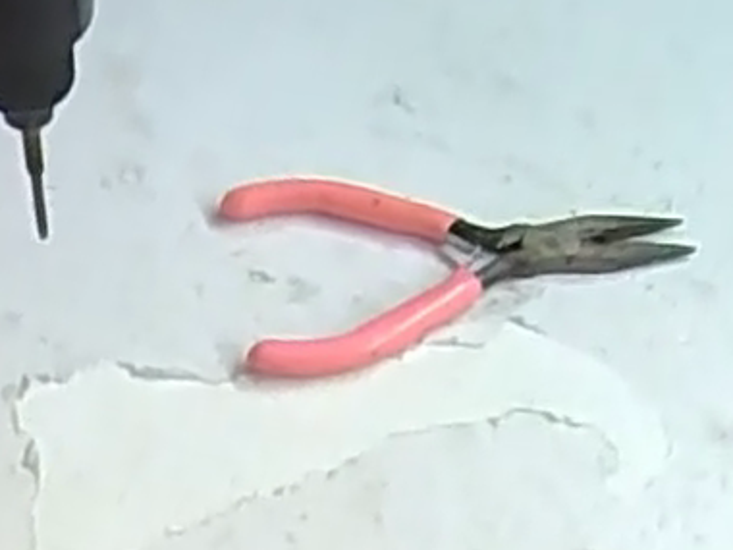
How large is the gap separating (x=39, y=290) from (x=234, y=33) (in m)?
0.119

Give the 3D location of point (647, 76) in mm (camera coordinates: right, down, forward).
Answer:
(86, -61, 420)

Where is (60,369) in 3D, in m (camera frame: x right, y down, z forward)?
(-0.074, 0.023, 0.334)

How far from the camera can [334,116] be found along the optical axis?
0.404 metres

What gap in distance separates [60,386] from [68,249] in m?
0.044

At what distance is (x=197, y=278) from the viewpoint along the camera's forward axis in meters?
0.353

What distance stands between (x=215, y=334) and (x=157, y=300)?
1.9cm

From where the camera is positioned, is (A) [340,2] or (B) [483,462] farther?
(A) [340,2]

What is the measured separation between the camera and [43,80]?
27.1 centimetres

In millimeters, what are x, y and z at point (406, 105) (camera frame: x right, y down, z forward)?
(12, -50, 409)

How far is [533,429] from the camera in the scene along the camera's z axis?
0.328m

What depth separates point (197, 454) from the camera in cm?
32.1

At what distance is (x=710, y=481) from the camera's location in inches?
12.61

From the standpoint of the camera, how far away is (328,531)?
307mm

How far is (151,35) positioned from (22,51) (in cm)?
16.1

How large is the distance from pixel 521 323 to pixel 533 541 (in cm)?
6.4

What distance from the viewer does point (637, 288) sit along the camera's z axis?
361 mm

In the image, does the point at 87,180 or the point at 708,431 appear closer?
the point at 708,431

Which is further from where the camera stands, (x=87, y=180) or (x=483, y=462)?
(x=87, y=180)

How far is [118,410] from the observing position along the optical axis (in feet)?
1.081

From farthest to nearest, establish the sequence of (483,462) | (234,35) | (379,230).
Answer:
(234,35) > (379,230) > (483,462)

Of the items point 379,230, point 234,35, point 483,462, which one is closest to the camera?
point 483,462

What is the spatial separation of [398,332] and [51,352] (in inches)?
3.32
